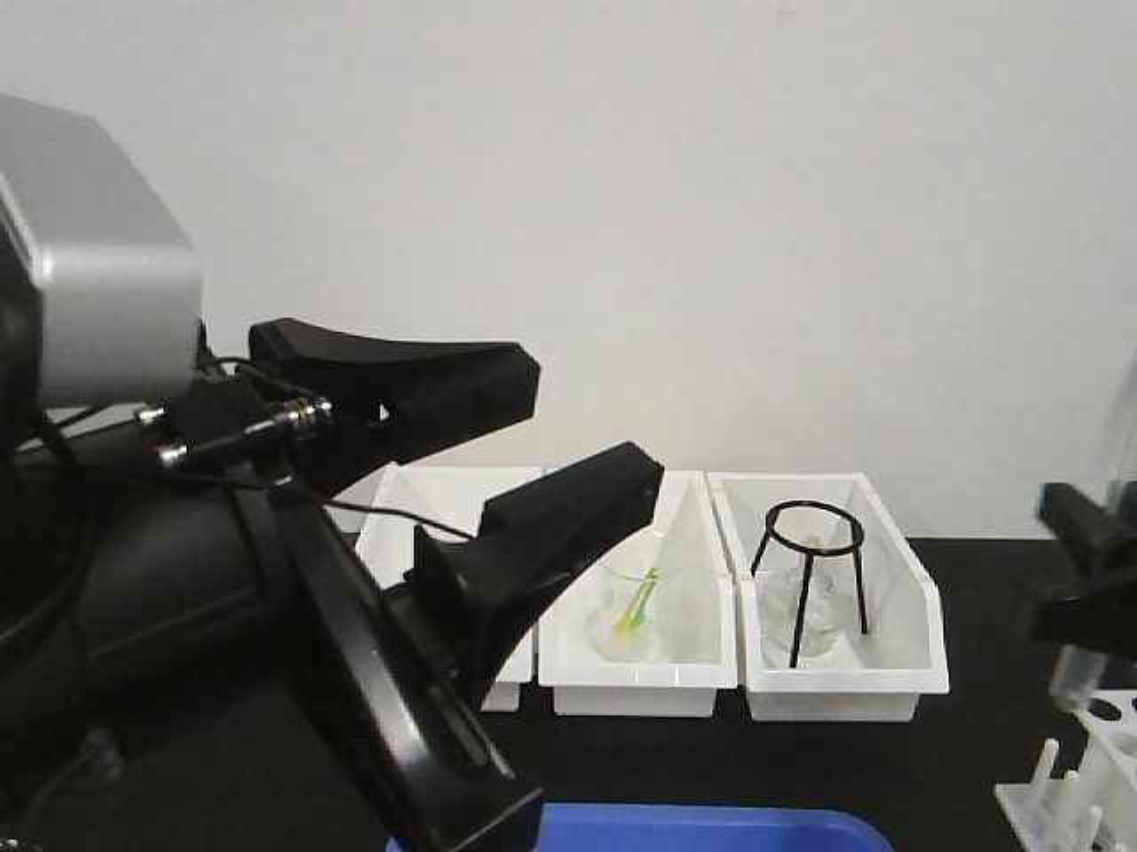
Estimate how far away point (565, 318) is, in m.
0.864
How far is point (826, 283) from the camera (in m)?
0.844
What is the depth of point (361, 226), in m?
0.825
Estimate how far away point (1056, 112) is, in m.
0.779
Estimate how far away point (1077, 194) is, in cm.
80.6
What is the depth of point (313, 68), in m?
0.777
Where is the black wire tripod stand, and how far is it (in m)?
(770, 533), 0.862 m
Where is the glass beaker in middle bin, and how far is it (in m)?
(640, 634), 0.805 m
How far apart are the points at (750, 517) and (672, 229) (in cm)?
28.9
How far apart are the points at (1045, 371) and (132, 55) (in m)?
0.909
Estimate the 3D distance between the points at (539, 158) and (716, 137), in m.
0.162
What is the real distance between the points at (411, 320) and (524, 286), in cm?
11.7
